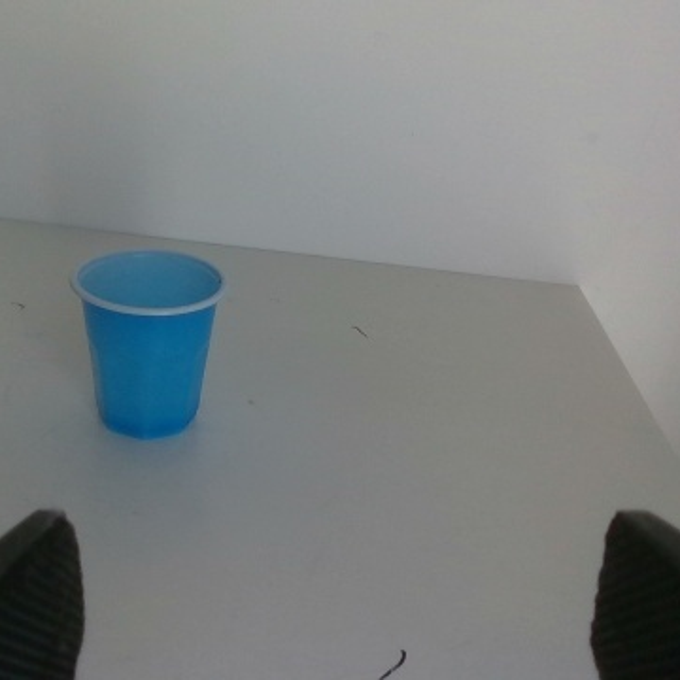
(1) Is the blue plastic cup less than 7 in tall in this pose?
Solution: Yes.
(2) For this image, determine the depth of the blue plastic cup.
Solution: 14.6 in.
